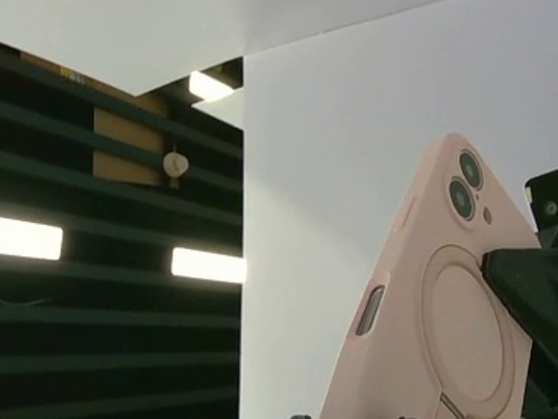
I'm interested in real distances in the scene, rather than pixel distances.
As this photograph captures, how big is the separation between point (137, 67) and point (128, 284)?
193.8 cm

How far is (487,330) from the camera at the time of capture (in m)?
0.190

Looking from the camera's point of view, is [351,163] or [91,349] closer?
[351,163]

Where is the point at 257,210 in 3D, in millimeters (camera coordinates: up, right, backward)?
(-1, -32, -955)

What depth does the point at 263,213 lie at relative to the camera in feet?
3.108

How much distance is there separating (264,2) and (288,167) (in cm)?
24.5

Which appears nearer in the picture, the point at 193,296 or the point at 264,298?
the point at 264,298

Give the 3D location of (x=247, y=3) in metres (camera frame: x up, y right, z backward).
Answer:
(0.286, -0.042, -0.841)

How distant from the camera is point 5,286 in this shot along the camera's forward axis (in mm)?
2547

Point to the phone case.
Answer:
(454, 334)

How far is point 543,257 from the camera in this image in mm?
218

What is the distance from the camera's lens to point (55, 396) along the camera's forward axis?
262.1cm

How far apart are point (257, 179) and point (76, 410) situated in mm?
2094

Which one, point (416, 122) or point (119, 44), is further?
point (119, 44)

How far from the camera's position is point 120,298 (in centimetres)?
282.0

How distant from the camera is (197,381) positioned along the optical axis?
9.851 ft

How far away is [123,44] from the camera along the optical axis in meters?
0.974

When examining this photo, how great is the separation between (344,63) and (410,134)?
16.3cm
